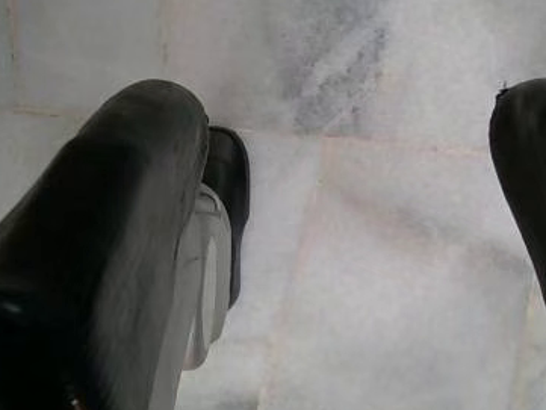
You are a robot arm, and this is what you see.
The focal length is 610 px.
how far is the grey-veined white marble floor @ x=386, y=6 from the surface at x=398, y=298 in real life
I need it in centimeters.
31.4

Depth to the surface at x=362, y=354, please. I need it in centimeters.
69.0

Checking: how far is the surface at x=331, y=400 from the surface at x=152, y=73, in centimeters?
40.9

